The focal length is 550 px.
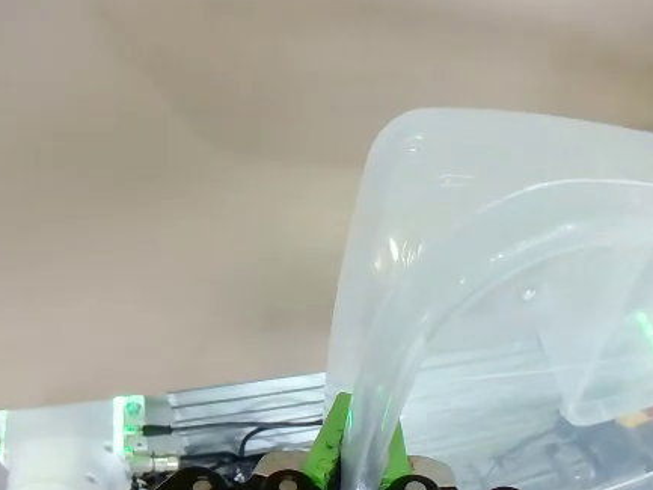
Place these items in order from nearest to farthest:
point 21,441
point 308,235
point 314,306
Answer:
point 308,235 < point 314,306 < point 21,441

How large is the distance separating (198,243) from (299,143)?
87mm

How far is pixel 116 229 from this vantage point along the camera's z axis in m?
0.309

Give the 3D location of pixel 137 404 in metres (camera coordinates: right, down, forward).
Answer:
(-0.215, 0.178, 0.577)

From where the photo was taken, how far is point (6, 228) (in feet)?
0.952

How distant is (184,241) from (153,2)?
0.472ft

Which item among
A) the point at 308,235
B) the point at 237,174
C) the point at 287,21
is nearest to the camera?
the point at 287,21

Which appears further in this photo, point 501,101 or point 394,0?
point 501,101

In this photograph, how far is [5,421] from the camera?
512 millimetres

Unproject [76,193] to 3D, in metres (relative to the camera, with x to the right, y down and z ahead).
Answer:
(-0.142, -0.031, 0.289)

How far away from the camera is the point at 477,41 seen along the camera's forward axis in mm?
286

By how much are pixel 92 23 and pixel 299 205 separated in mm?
159

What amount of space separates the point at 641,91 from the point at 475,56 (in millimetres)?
135

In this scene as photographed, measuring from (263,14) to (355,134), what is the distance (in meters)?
0.087

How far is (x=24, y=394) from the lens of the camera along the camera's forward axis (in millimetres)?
371

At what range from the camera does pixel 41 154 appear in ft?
0.888

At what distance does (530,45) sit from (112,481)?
1.748 ft

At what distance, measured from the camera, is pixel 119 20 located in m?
0.242

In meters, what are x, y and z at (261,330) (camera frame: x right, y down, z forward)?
(-0.046, 0.060, 0.381)

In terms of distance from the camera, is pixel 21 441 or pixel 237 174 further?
pixel 21 441

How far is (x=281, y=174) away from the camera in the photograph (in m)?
0.313

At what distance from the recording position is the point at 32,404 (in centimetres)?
37.9
